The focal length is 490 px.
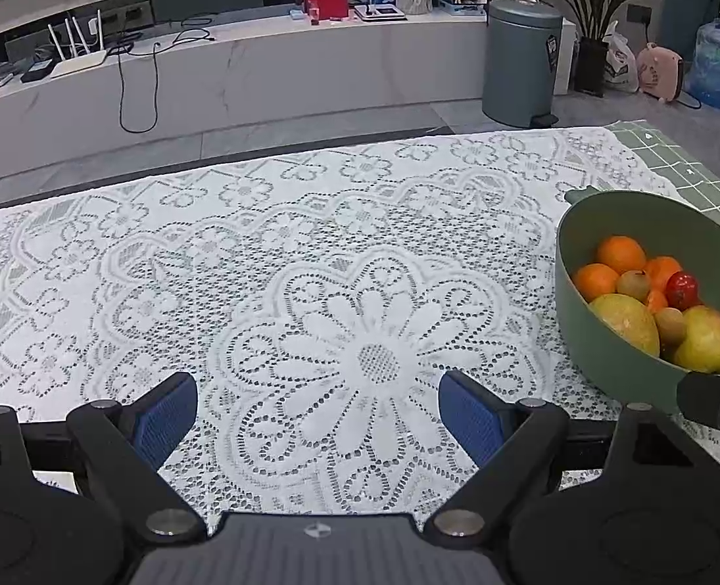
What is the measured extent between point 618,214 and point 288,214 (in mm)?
315

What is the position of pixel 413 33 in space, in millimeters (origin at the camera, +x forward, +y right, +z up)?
(1458, 191, 850)

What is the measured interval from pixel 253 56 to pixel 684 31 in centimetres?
214.9

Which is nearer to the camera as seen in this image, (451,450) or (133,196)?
(451,450)

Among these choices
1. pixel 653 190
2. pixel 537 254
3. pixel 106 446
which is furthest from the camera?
pixel 653 190

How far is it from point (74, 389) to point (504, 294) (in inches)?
14.06

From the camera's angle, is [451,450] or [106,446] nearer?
[106,446]

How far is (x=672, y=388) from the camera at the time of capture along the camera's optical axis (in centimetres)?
25.5

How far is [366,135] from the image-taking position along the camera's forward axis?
1484 millimetres

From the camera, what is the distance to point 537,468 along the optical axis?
0.256 feet

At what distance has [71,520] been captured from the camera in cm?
5.4

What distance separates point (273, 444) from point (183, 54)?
1403mm

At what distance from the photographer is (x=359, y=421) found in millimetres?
318

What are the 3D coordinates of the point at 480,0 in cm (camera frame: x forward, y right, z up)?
(153.7, 46.7, 105.5)

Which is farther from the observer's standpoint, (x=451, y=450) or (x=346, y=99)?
(x=346, y=99)

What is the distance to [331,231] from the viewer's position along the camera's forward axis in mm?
467

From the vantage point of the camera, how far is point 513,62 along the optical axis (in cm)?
139.2

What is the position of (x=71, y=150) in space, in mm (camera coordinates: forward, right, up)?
(1419, -980, 477)

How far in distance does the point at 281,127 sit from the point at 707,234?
55.20 inches

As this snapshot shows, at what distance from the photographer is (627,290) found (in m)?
0.33

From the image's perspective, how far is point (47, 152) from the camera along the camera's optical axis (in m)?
1.40

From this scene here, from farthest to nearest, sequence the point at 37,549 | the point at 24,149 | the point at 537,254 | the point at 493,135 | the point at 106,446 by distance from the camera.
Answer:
the point at 24,149 > the point at 493,135 > the point at 537,254 > the point at 106,446 > the point at 37,549

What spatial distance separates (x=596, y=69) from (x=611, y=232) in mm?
1757
